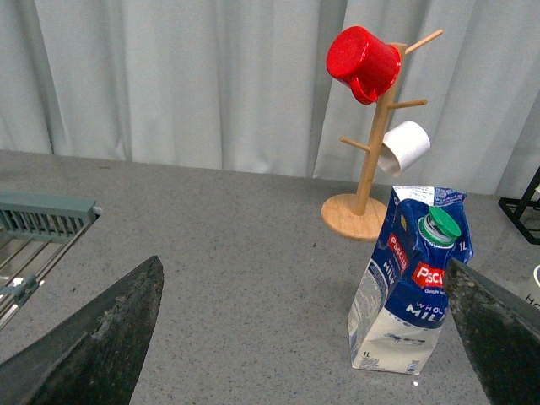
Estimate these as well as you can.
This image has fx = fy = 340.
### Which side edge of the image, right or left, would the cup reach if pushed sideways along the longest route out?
left

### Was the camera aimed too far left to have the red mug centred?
yes

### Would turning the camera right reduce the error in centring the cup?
yes

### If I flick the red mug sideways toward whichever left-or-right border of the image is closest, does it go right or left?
right

